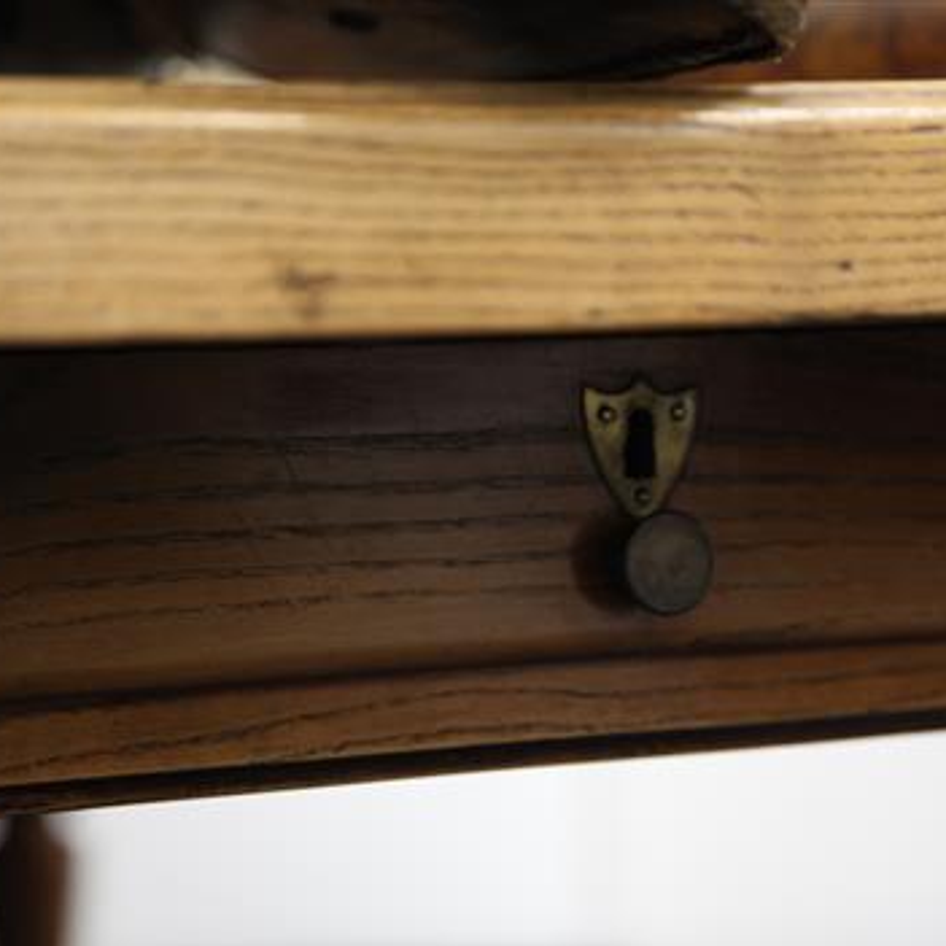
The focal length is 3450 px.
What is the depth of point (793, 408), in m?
0.972
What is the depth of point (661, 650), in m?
0.968
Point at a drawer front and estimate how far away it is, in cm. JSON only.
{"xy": [532, 518], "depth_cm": 94.6}
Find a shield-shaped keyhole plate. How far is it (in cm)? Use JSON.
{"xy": [640, 440], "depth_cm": 95.8}
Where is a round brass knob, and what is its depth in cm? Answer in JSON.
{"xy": [669, 564], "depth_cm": 94.6}
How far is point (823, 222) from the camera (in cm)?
80.3
